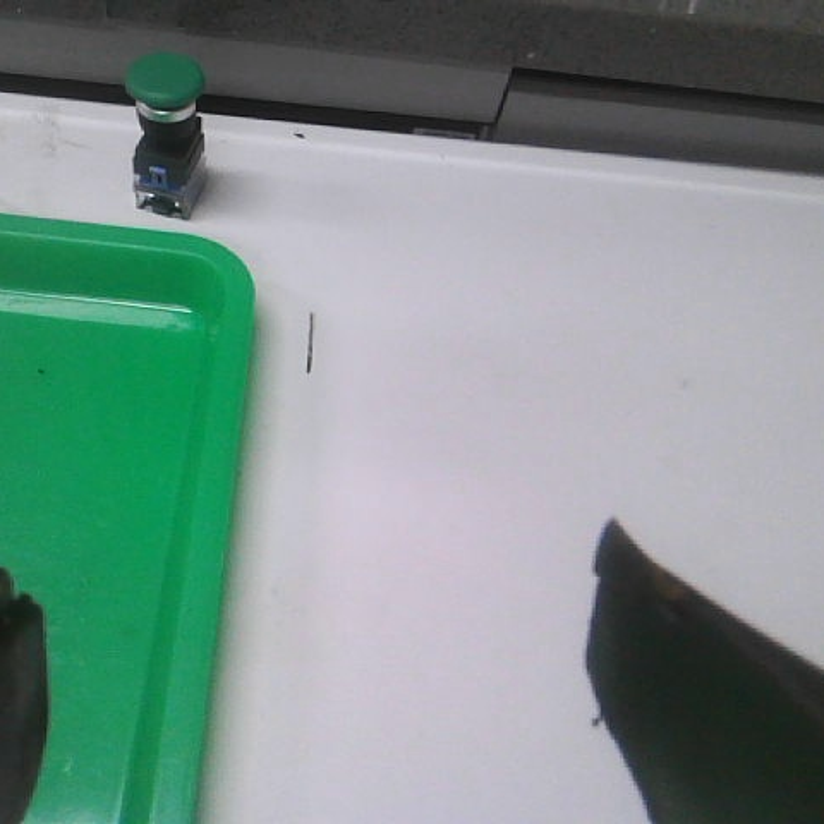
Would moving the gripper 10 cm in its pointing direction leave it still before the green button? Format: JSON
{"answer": true}
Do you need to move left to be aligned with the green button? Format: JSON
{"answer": true}
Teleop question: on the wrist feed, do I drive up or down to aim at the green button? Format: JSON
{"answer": "up"}
